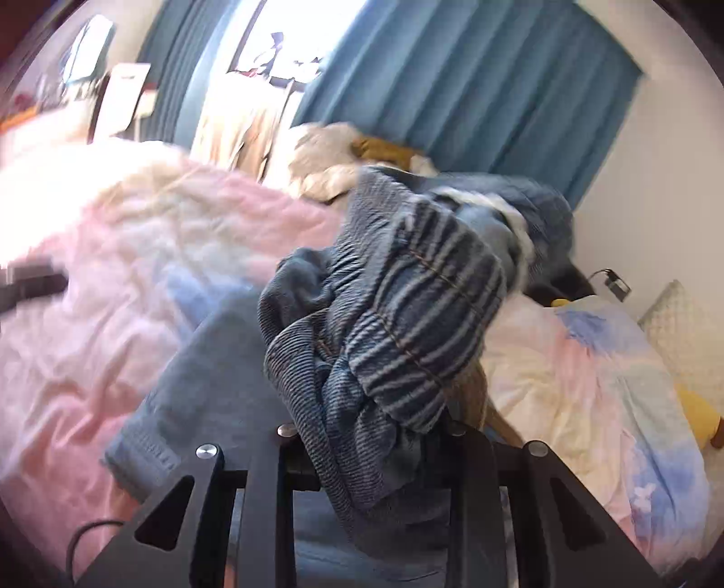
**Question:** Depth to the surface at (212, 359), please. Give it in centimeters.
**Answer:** Estimated at 22.8 cm.

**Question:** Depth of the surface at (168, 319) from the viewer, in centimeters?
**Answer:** 23.4 cm or so.

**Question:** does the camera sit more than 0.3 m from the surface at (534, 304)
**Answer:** yes

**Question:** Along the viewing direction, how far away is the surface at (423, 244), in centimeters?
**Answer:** Looks like 7.6 cm.

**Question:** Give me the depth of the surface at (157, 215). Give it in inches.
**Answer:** The depth is 12.6 in.

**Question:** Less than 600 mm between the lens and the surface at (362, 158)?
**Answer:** no

